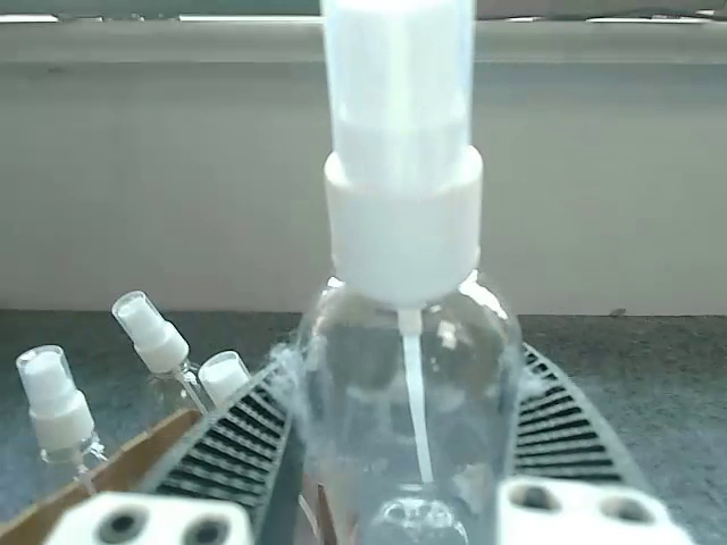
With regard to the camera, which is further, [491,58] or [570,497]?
[491,58]

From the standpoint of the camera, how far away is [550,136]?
434mm

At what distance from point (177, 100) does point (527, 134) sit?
0.298m

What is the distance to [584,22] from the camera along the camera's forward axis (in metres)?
0.363

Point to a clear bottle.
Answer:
[406, 390]

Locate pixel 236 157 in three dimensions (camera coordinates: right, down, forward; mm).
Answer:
(-112, -103, 457)

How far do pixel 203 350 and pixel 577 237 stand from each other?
0.361 m

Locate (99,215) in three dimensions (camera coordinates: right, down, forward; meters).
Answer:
(-0.251, -0.055, 0.491)

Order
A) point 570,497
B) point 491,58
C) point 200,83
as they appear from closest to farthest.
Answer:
1. point 570,497
2. point 491,58
3. point 200,83

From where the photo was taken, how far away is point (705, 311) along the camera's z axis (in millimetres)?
497

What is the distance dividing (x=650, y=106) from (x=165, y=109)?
404 mm

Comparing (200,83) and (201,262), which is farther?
(201,262)

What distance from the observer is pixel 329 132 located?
0.442m

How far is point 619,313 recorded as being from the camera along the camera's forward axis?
50.4 centimetres

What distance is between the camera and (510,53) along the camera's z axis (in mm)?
382

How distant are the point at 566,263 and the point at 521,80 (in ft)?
0.574

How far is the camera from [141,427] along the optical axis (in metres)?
0.391

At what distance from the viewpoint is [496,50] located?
1.249 feet
